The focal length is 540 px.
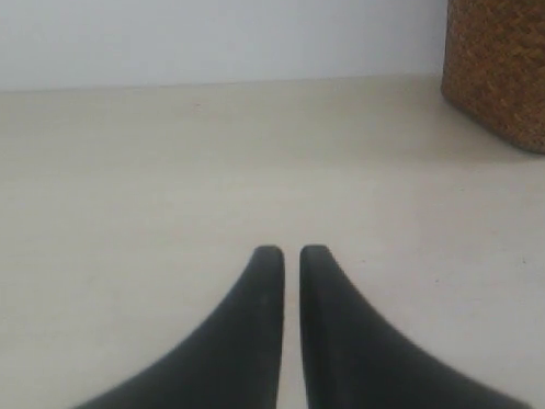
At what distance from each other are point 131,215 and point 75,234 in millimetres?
44

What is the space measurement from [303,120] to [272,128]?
38mm

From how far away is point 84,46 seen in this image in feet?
2.088

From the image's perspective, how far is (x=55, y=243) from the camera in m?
0.433

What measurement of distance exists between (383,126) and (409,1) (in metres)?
0.166

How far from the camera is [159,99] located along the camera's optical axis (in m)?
0.636

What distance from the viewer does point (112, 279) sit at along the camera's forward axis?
39.7 centimetres

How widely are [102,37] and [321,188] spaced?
339 mm

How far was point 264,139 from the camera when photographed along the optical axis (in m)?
0.549

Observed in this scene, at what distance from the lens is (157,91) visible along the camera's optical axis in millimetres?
653

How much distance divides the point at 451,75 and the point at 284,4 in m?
0.206

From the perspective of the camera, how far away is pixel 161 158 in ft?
1.734

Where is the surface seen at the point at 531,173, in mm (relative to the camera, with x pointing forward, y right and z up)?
(477, 232, 28)

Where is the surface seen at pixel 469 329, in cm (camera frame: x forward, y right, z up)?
(34.5, 12.4, -7.8)

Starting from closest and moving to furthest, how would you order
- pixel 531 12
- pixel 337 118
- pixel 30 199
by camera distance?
1. pixel 531 12
2. pixel 30 199
3. pixel 337 118

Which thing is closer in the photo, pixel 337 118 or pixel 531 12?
pixel 531 12

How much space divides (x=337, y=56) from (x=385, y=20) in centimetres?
7.1

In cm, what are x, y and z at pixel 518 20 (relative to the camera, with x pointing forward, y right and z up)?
(43.8, 20.6, 15.5)

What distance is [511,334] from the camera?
1.117ft

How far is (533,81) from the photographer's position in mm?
459

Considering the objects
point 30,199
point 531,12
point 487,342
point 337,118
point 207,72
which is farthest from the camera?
point 207,72

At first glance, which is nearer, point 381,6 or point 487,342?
point 487,342

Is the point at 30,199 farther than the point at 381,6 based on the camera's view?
No
